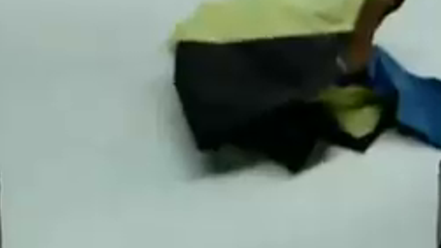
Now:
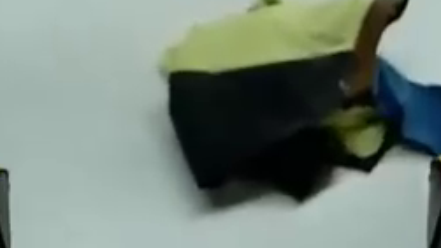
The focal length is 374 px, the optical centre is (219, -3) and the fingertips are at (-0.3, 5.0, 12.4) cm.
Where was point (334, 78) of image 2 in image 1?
[332, 55]
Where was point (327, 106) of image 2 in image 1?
[324, 81]
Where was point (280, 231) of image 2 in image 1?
[274, 202]
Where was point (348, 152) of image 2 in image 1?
[343, 130]
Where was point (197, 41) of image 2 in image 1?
[205, 15]
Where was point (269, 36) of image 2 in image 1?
[274, 12]
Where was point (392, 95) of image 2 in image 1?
[389, 80]
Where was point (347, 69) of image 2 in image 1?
[344, 48]
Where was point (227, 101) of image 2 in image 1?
[230, 67]
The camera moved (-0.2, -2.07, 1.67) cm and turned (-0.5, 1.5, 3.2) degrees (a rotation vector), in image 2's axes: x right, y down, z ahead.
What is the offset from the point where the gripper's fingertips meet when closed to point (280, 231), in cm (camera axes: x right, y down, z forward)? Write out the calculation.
Same point in image 1: (274, 202)
Lens distortion: too large to triangulate
Depth by eye ≈ 20.9 cm
Right of the camera ≈ 4.0 cm
Down from the camera ≈ 15.4 cm
From the fingertips = (right, down, depth) - fingertips = (4.0, 15.4, 20.9) - (-0.3, 5.0, 12.4) = (4.3, 10.4, 8.5) cm
Is that point where the fingertips would close? no
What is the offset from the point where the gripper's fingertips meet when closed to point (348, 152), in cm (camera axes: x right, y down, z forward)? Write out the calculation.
Same point in image 1: (343, 130)
Lens distortion: too large to triangulate
Depth by eye ≈ 25.4 cm
Right of the camera ≈ 9.8 cm
Down from the camera ≈ 11.7 cm
From the fingertips = (right, down, depth) - fingertips = (9.8, 11.7, 25.4) - (-0.3, 5.0, 12.4) = (10.1, 6.7, 13.0) cm
Is that point where the fingertips would close? no
